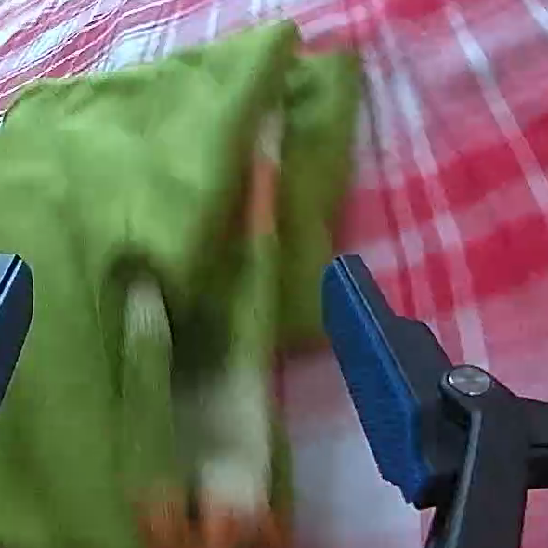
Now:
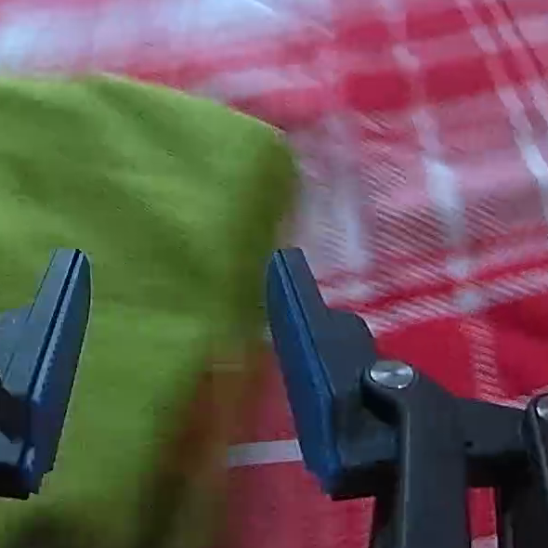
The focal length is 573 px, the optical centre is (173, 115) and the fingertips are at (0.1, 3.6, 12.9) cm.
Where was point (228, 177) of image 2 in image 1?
[301, 86]
